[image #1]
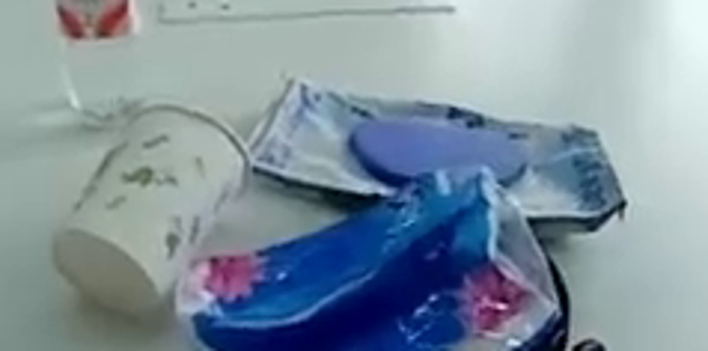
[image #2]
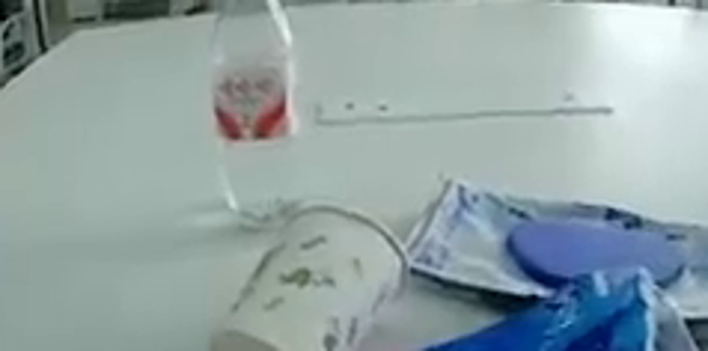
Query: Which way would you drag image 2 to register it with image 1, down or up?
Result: Up.
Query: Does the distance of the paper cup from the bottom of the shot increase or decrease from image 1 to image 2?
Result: Decrease.
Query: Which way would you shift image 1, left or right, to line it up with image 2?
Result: Right.
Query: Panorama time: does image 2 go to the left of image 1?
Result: Yes.
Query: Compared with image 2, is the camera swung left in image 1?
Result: No.
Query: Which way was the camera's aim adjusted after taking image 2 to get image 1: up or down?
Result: Down.
